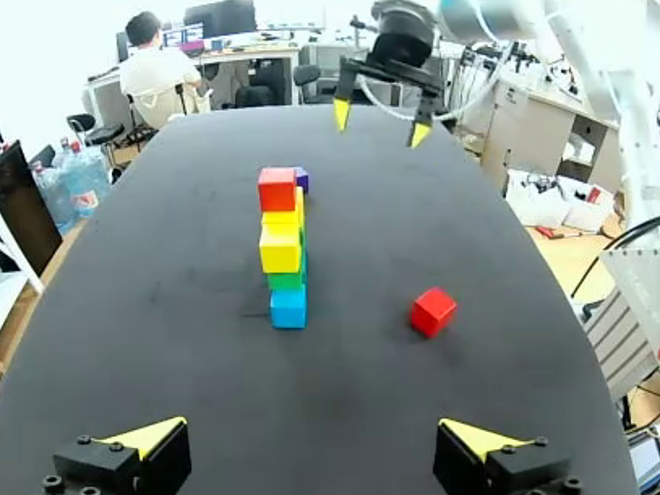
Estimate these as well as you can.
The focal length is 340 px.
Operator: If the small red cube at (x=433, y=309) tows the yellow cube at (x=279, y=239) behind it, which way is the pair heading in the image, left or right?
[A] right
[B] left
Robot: A
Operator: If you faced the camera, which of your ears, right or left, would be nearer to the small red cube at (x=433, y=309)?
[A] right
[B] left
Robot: B
